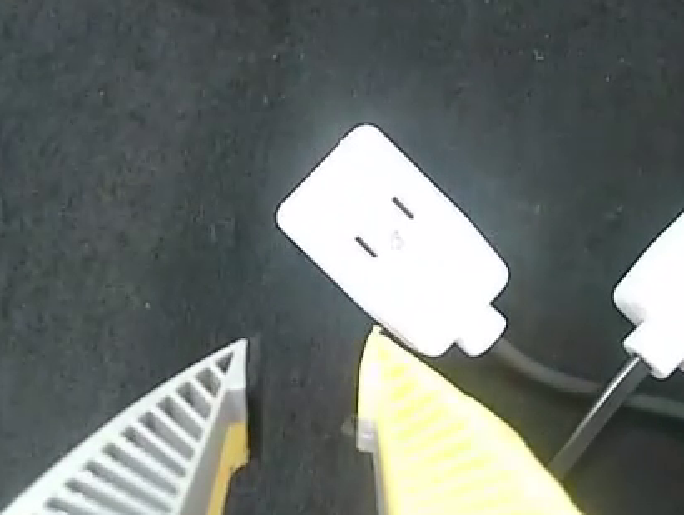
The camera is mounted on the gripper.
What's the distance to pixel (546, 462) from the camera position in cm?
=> 18.2 centimeters.
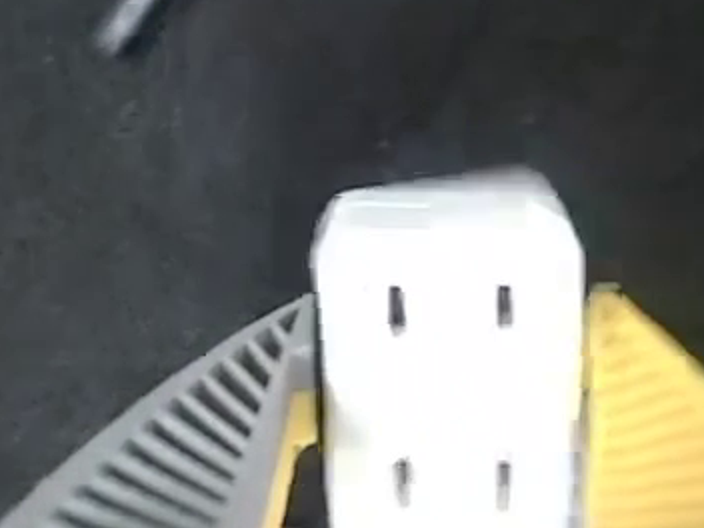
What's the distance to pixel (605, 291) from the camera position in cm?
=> 11.4 centimeters.
